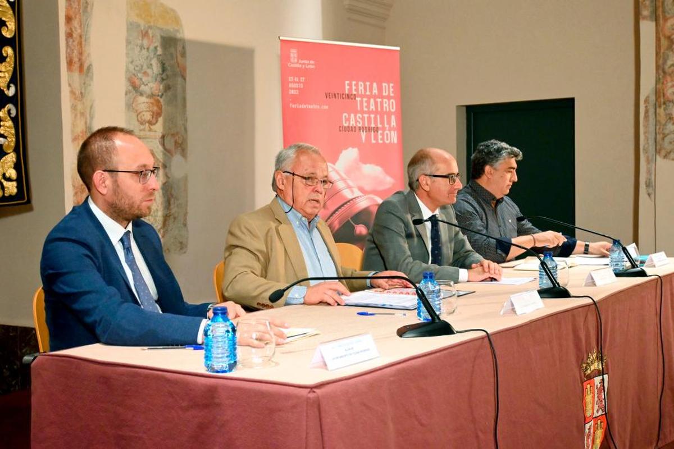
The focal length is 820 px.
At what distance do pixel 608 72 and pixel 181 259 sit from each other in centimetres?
349

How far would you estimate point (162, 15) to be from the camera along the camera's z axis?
5.08m

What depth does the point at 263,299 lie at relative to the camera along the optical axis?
9.46ft

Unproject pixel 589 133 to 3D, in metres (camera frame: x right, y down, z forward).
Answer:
(1.95, -0.70, 6.31)

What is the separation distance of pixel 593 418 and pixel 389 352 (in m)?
1.00

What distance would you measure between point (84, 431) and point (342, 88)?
4.02 m

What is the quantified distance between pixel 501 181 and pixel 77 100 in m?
2.39

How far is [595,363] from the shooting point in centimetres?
262

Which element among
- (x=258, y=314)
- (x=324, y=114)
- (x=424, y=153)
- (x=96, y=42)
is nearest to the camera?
(x=258, y=314)

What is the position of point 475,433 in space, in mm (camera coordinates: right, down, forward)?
(345, 520, 2033)

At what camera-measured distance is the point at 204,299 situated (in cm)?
553

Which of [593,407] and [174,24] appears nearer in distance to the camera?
[593,407]

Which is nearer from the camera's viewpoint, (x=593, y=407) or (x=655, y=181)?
(x=593, y=407)

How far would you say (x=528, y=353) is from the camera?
229 cm

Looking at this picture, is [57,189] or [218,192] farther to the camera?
[218,192]

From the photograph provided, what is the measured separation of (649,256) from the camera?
3.74 metres

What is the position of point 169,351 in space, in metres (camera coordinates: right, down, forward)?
(-0.41, 0.31, 2.01)

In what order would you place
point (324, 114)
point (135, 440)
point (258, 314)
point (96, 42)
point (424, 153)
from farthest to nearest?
point (324, 114) → point (96, 42) → point (424, 153) → point (258, 314) → point (135, 440)

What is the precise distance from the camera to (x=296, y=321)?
97.3 inches

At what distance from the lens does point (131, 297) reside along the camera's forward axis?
8.05ft

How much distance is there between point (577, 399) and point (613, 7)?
4.47 meters

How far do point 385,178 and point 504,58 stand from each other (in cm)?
168

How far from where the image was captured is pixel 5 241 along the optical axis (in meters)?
4.52
